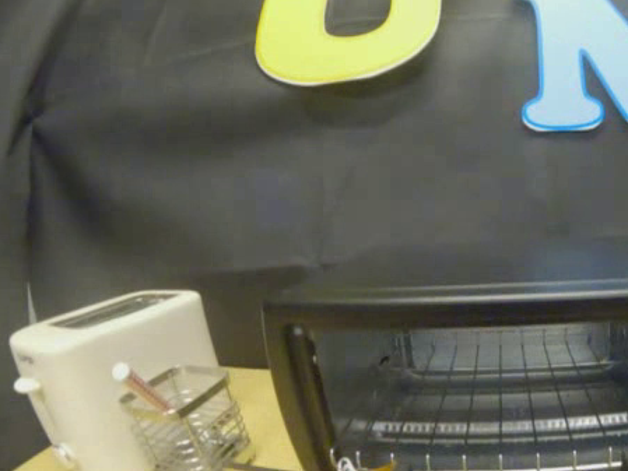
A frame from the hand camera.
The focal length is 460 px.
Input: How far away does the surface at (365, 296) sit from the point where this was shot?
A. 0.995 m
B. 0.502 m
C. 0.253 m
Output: C
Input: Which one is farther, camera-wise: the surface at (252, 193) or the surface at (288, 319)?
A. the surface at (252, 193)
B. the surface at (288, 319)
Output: A
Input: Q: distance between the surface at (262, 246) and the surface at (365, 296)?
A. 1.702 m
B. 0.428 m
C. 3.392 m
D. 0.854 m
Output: B
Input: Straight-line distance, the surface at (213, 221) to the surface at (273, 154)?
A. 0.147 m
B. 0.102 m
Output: A
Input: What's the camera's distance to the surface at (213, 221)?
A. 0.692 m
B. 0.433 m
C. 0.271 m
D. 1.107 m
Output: A
